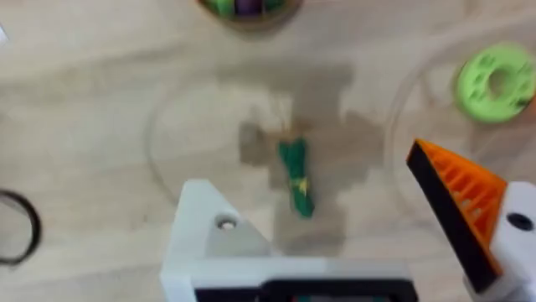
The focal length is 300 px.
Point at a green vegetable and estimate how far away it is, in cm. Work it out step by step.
Pixel: (296, 176)
Edge pixels: (291, 141), (300, 216)
Size in pixels = sqrt((300 - 291)**2 + (216 - 141)**2) = 76 px
Real size ~ 10.3 cm
Depth = focal length * real size / size in pixels = 300 * 10.3 / 76 = 40.7 cm
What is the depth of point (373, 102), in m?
0.41
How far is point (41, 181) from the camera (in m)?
0.43
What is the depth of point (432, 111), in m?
0.41
